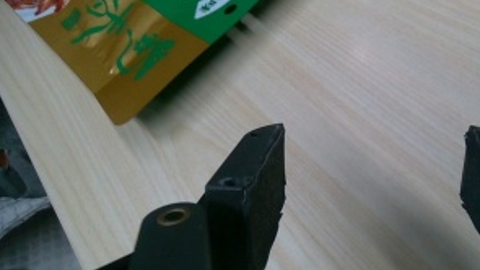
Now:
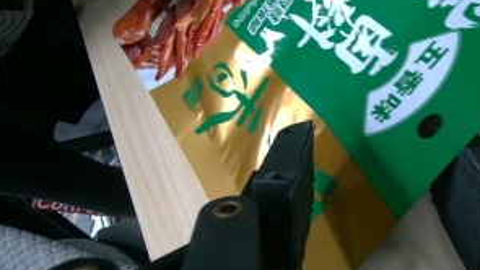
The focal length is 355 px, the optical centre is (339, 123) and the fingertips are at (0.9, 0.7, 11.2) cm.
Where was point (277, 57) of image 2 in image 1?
out of view
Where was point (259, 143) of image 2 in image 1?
[123, 38]
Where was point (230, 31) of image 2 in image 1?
out of view
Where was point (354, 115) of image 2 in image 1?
[189, 12]
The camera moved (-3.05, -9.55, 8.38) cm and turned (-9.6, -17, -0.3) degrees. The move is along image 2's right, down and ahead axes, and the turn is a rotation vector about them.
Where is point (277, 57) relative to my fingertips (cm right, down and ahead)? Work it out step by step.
Match in image 1: out of view, so can't triangulate
Depth by eye ≈ 14.9 cm
Right of the camera = (x - centre x) · depth / focal length = (277 - 339) · 14.9 / 355 = -2.6 cm
Down from the camera = (y - centre y) · depth / focal length = (57 - 123) · 14.9 / 355 = -2.8 cm
From the fingertips = (right, down, depth) - fingertips = (-2.6, -2.8, 14.9) - (0.9, 0.7, 11.2) = (-3.5, -3.5, 3.7) cm
Between the fingers? no
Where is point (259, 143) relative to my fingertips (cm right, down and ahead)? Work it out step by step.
Match in image 1: (123, 38)
Lens distortion: small
With the camera's turn undone = (123, 38) rotated by (9.6, 17, 0.3) degrees = (242, -14)
Shift in y = -14 - 143 = -157 px
Pixels from centre = -14 - 123 = -137 px
Depth = (focal length · move down - pixels from centre · move ahead) / shift = (355 · (-9.55) - (-137) · 8.38) / (-157) = (-3390.25 - (-1148.06)) / (-157) = -2242.19 / (-157) = 14.3 cm
Right of the camera = (x - centre x) · depth / focal length = (259 - 339) · 14.3 / 355 = -3.2 cm
Down from the camera = (y - centre y) · depth / focal length = (143 - 123) · 14.3 / 355 = 0.8 cm
From the fingertips = (right, down, depth) - fingertips = (-3.2, 0.8, 14.3) - (0.9, 0.7, 11.2) = (-4.1, 0.1, 3.1) cm
Between the fingers? no
